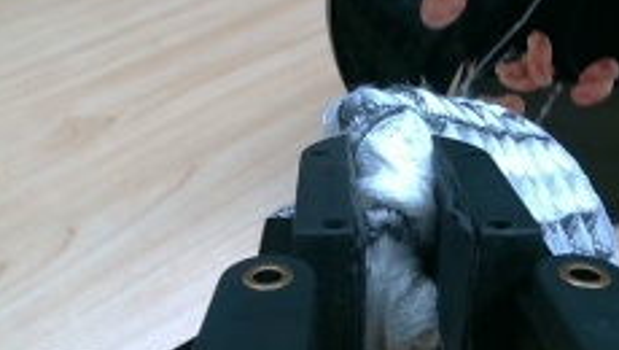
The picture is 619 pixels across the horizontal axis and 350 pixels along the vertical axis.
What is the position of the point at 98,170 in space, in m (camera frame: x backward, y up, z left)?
(-0.308, 0.002, 0.108)

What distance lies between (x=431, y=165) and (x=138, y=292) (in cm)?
18.7

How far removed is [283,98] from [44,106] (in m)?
0.14

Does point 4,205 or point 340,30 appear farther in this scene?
point 4,205

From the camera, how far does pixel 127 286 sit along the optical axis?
0.853 ft

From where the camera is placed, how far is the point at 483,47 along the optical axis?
206 millimetres

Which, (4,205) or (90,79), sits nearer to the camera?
(4,205)

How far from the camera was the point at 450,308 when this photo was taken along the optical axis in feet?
0.29

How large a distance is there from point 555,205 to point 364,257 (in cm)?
5.0

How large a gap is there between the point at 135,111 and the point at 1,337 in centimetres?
14.0

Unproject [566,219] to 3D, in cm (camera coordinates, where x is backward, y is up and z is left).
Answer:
(-11.8, -0.9, -5.3)

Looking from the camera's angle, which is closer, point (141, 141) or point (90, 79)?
point (141, 141)

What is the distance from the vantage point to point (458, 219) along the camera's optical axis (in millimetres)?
86

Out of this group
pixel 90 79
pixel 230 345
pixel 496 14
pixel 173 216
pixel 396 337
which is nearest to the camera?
pixel 230 345

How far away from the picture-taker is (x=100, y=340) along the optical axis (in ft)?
0.80

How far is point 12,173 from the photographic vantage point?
1.023ft

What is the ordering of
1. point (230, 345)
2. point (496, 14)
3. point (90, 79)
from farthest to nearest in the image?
point (90, 79), point (496, 14), point (230, 345)

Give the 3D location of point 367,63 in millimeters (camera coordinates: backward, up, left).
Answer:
(-219, 41, -22)

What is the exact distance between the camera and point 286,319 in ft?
0.22

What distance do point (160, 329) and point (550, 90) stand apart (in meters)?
0.18

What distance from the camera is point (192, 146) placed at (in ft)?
1.03

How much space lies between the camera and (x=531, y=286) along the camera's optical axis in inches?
3.10

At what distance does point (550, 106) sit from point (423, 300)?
5.70 inches
